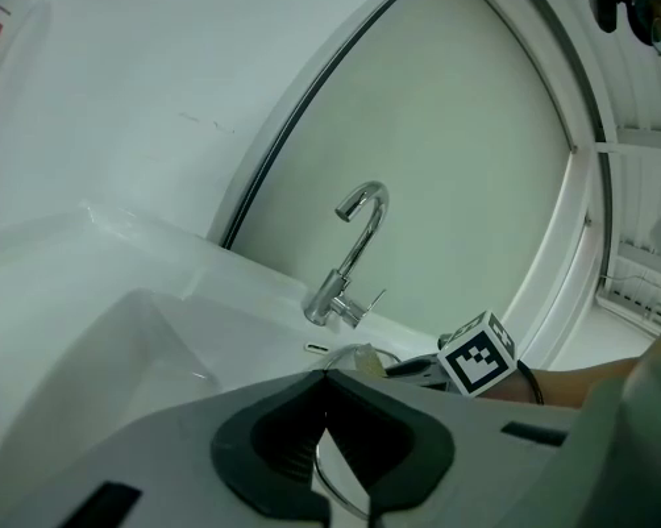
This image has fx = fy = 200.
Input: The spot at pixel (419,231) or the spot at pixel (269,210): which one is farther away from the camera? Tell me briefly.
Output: The spot at pixel (419,231) sits farther back.
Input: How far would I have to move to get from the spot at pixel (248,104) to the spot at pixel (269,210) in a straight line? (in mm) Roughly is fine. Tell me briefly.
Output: The distance is about 247 millimetres.
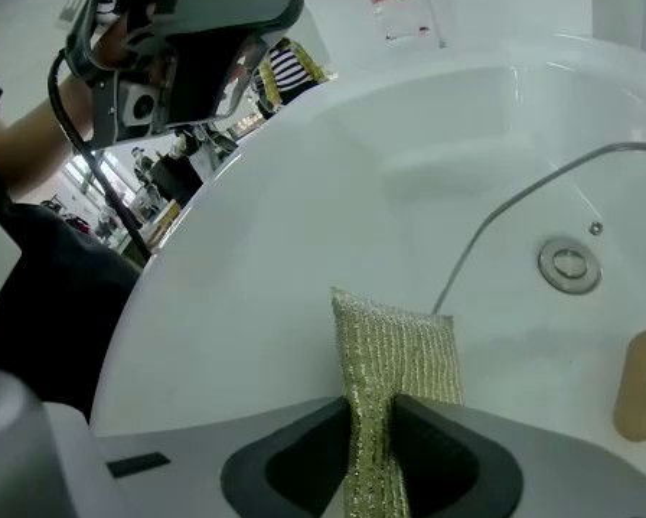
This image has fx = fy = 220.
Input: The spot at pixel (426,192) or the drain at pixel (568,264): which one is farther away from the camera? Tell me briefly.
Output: The spot at pixel (426,192) sits farther back.
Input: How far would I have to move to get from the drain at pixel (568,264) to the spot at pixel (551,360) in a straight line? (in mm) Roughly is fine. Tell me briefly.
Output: The distance is about 100 millimetres.
